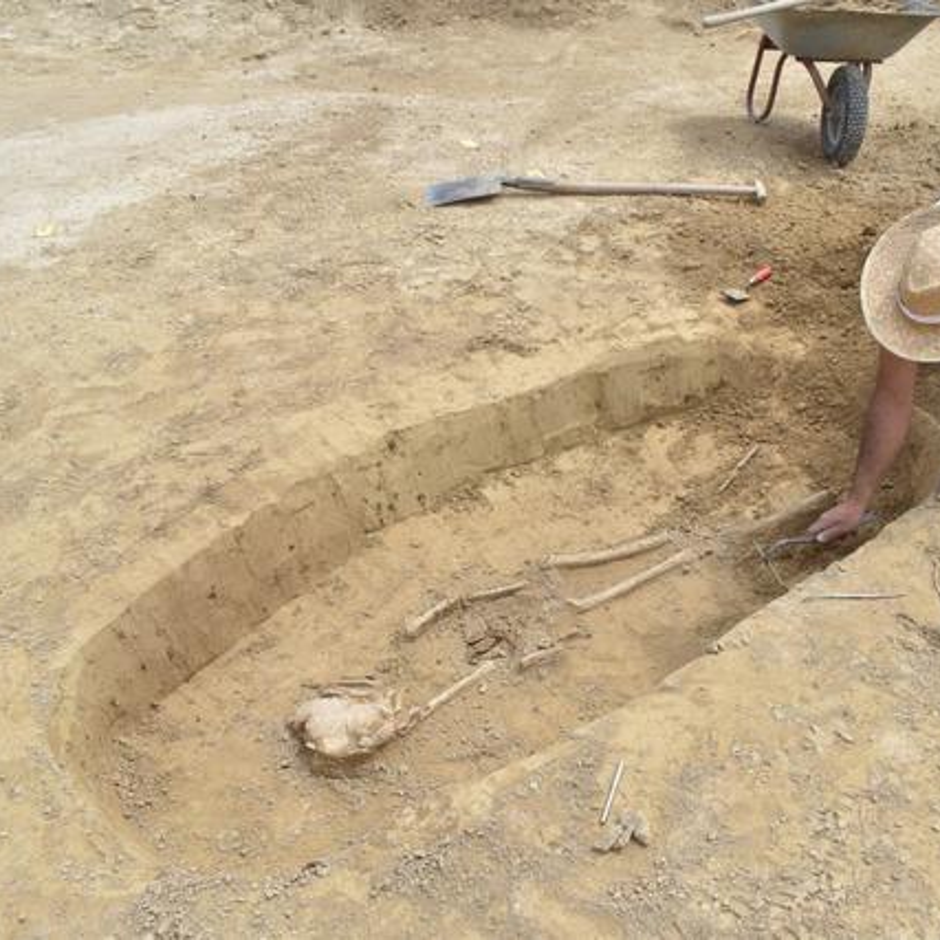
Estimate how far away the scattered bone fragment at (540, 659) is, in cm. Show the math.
Edges: (516, 665), (563, 648)
Physical size: about 19.8 cm
Size in the image = sqrt((563 - 516)^2 + (665 - 648)^2) = 50 px
Focal length: about 990 px
Depth = focal length * physical size / size in the image = 990 * 19.8 / 50 = 392.0 cm
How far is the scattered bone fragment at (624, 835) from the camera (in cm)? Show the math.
Edges: (592, 846), (650, 834)
Physical size: about 16.6 cm
Size in the image = sqrt((650 - 592)^2 + (846 - 834)^2) = 59 px
Depth = focal length * physical size / size in the image = 990 * 16.6 / 59 = 278.5 cm
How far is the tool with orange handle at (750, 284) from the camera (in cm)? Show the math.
Edges: (722, 299), (773, 268)
Physical size: about 32.8 cm
Size in the image = sqrt((773 - 722)^2 + (299 - 268)^2) = 60 px
Depth = focal length * physical size / size in the image = 990 * 32.8 / 60 = 541.2 cm
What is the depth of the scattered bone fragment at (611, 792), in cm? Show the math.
Edges: (622, 760), (601, 824)
Physical size: about 19.5 cm
Size in the image = sqrt((622 - 601)^2 + (824 - 760)^2) = 67 px
Depth = focal length * physical size / size in the image = 990 * 19.5 / 67 = 288.1 cm
